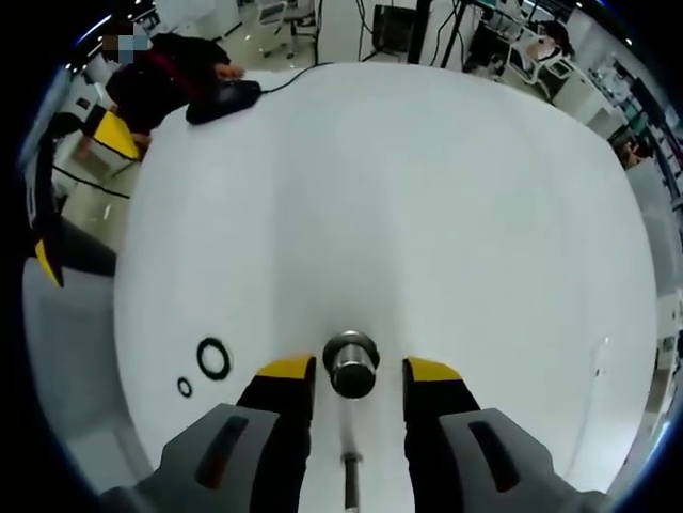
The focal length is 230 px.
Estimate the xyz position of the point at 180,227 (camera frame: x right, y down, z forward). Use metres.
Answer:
(-0.160, -0.033, 0.171)

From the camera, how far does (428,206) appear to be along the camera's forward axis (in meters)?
0.174

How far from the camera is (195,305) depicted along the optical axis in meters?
0.154

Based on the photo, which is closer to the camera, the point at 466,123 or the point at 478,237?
the point at 478,237

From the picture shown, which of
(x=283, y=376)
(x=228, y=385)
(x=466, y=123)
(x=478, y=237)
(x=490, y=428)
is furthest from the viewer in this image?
(x=466, y=123)

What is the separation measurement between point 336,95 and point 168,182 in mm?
218

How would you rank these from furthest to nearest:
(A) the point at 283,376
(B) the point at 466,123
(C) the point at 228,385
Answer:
(B) the point at 466,123 → (C) the point at 228,385 → (A) the point at 283,376

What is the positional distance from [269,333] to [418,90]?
1.015 feet

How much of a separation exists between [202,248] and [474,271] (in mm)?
226

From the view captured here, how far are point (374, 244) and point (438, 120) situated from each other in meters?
0.167

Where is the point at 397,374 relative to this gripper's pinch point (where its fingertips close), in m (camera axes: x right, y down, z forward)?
(0.030, 0.017, 0.017)

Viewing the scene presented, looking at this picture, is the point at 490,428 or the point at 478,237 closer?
the point at 490,428

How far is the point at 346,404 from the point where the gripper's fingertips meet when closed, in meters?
0.041

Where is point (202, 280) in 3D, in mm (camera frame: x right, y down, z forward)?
(-121, 16, 159)

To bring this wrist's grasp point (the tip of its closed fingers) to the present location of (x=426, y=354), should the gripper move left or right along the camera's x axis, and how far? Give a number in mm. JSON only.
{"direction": "right", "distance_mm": 51}

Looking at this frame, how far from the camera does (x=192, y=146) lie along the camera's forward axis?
0.197 meters

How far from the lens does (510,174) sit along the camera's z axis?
0.186 m

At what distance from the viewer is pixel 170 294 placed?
0.509 feet

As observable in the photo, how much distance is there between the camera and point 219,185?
0.181 m

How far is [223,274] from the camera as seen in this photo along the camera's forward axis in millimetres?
160

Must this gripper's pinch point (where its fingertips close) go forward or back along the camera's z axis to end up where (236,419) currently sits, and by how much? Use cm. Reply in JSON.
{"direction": "back", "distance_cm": 7.3}

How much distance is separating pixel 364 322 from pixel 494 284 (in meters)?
0.111

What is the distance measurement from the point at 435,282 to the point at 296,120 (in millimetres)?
206

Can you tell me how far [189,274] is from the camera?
16.0 cm

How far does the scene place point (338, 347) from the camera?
121mm

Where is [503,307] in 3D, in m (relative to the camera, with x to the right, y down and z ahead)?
(0.127, 0.038, 0.154)

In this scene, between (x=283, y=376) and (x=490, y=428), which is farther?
(x=283, y=376)
